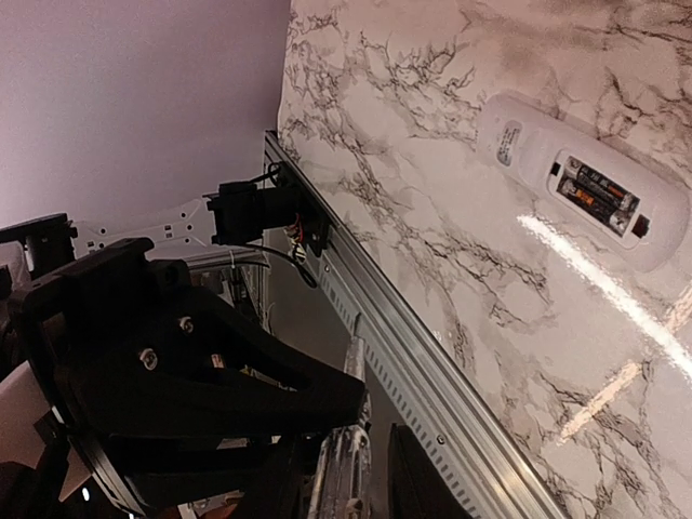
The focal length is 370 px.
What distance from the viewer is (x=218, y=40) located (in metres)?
0.549

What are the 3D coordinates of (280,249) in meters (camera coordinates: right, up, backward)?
(-0.112, 0.015, -0.728)

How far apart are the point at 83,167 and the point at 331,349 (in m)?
0.576

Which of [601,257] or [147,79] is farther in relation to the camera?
[147,79]

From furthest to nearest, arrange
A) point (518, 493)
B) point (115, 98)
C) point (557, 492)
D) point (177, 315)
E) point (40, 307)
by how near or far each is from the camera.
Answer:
point (115, 98) → point (518, 493) → point (557, 492) → point (177, 315) → point (40, 307)

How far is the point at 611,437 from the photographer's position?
0.548 ft

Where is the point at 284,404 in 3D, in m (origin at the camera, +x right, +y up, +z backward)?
(-0.014, -0.039, -0.092)

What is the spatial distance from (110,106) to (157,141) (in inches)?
4.54

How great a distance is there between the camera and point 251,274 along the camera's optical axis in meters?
1.058

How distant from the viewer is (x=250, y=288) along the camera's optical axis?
3.676 ft

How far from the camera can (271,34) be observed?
571 millimetres

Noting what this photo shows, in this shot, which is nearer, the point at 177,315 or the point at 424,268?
the point at 177,315

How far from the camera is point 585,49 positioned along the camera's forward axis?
0.494ft

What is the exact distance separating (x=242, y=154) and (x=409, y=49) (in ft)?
1.628

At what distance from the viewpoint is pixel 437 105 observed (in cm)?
27.1

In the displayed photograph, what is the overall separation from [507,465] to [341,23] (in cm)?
48.1

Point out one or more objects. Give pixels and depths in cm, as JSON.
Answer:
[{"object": "remote", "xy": [584, 180], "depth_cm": 15.6}]

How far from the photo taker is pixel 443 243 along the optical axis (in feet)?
0.975
